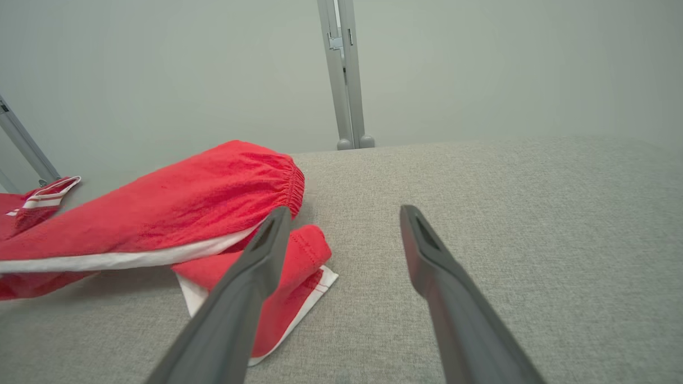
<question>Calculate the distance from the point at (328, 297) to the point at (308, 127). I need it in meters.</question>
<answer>approximately 0.588 meters</answer>
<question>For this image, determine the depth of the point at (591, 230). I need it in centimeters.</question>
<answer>approximately 23.4 centimeters</answer>
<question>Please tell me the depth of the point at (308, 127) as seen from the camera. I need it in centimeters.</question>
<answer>approximately 73.3 centimeters</answer>
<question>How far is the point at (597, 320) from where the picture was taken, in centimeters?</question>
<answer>approximately 17.2 centimeters</answer>
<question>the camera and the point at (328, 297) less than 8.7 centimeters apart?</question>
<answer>no</answer>
